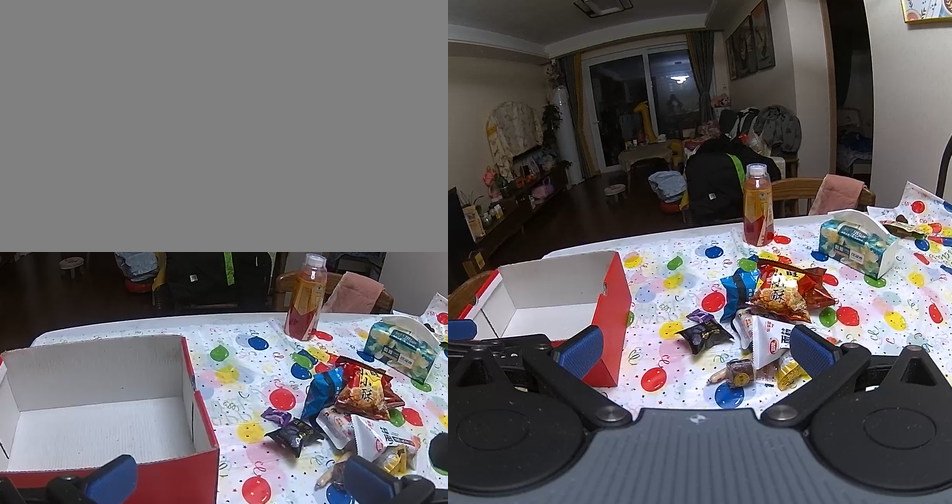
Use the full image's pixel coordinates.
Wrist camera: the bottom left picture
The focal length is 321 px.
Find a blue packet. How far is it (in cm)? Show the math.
Pixel: (320, 391)
Endpoints: (309, 385), (334, 401)
Apparent span = sqrt((334 - 309)^2 + (401 - 385)^2) = 30 px
Actual span ≈ 4.5 cm
Depth = focal length * actual span / apparent span = 321 * 4.5 / 30 = 48.1 cm
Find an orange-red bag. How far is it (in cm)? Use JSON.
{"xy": [362, 391], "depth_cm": 45.3}
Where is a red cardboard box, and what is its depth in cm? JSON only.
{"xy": [172, 477], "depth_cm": 28.9}
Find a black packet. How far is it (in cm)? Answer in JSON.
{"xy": [294, 434], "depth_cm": 42.0}
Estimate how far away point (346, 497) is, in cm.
37.6
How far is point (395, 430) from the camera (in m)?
0.425
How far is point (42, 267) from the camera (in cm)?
303.2
